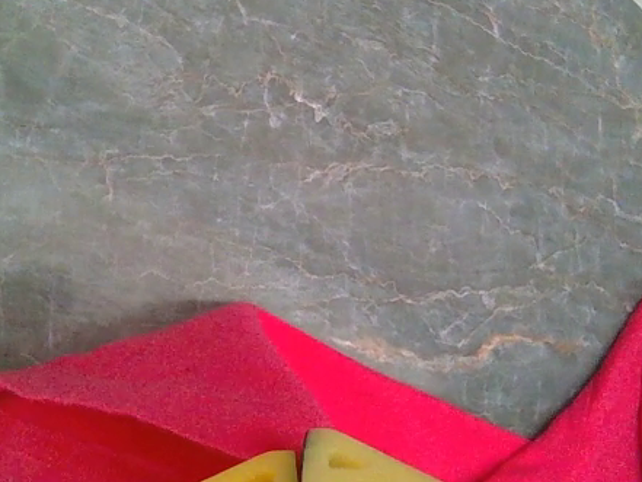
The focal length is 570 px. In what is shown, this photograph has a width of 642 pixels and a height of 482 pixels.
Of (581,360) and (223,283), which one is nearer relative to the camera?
(223,283)

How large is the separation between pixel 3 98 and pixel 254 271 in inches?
5.07

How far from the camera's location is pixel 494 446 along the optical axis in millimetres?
319

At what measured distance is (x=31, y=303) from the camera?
0.737 ft

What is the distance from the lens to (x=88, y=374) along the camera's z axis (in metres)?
0.21

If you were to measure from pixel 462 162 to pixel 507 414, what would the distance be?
147 mm

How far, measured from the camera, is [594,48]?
0.39 metres

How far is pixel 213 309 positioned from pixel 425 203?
0.435 feet

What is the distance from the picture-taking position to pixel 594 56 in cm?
39.2

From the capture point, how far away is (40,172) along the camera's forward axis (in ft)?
0.76

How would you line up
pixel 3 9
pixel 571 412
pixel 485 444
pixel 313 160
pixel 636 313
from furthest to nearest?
pixel 636 313 → pixel 571 412 → pixel 485 444 → pixel 313 160 → pixel 3 9

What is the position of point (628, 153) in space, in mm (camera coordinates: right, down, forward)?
(209, -59, 399)

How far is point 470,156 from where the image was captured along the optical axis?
335 mm

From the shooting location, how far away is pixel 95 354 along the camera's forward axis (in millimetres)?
226

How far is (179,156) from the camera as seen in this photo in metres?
0.26

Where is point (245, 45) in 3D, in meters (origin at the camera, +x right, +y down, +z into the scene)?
(-0.037, -0.094, 0.277)

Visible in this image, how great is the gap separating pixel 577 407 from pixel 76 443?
0.951ft

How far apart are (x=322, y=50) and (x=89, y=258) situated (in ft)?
0.51

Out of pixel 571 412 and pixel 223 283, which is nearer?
pixel 223 283

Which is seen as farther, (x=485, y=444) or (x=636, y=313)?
(x=636, y=313)

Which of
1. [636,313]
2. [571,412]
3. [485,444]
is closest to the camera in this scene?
[485,444]

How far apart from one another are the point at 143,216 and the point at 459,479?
21.3cm

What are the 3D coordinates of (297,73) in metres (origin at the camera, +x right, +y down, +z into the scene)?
(-0.012, -0.084, 0.289)
